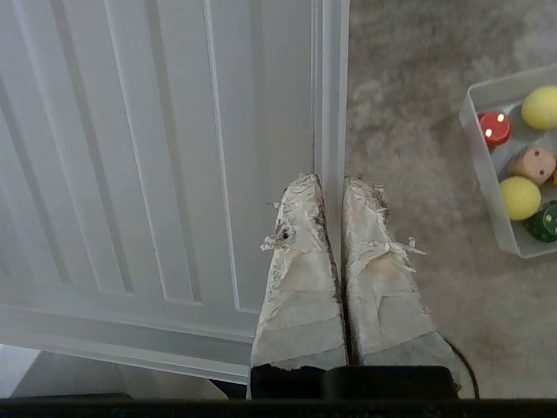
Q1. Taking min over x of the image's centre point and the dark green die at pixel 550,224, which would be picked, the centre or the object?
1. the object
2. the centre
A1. 2.

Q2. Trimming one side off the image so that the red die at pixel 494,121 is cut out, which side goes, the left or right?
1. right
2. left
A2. 1.

